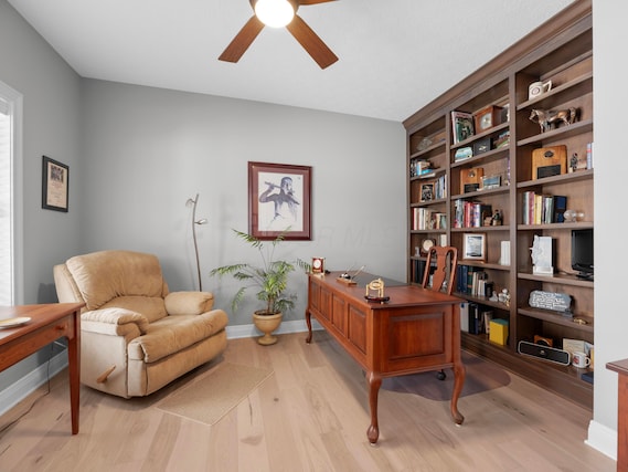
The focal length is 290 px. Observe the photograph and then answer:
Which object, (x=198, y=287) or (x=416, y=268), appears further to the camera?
(x=416, y=268)

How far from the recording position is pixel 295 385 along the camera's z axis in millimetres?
2280

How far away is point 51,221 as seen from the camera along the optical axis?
2.56 meters

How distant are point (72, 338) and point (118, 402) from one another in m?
0.66

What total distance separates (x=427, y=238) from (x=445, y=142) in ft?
4.09

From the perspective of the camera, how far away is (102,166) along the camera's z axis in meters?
3.08

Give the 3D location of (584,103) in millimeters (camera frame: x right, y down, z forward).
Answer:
(2115, -1034, 2204)

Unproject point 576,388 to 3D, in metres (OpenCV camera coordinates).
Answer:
(1.80, 1.04, 1.93)

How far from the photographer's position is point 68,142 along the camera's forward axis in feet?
9.22

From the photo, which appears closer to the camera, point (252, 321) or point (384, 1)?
point (384, 1)

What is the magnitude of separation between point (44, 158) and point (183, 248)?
1332 mm

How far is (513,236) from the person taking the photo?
2.45m

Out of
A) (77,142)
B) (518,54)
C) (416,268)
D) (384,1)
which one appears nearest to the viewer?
(384,1)

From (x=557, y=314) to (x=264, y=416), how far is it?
90.1 inches

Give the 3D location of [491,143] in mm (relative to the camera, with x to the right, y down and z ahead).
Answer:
(1738, -905, 2794)

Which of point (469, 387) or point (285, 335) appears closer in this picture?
point (469, 387)

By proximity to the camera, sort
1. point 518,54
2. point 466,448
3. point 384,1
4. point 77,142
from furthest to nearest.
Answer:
point 77,142
point 518,54
point 384,1
point 466,448

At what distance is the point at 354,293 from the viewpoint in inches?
77.9

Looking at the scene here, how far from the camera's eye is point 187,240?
3275mm

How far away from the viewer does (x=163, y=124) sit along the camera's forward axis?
3204 millimetres

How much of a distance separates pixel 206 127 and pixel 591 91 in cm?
347

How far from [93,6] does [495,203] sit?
372cm

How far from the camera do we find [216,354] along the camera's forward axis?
2.55 meters
